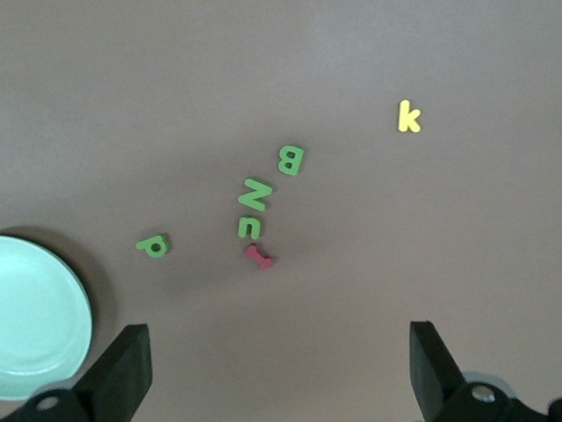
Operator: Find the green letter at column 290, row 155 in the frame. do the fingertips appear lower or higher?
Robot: In the frame, the fingertips appear lower than the green letter at column 290, row 155.
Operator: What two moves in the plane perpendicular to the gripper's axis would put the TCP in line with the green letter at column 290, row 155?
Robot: The sideways and vertical offset from the gripper's axis to the green letter at column 290, row 155 is 0.7 centimetres to the left and 3.7 centimetres up.
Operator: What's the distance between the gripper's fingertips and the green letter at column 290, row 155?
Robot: From the fingertips, the distance to the green letter at column 290, row 155 comes to 33.1 centimetres.
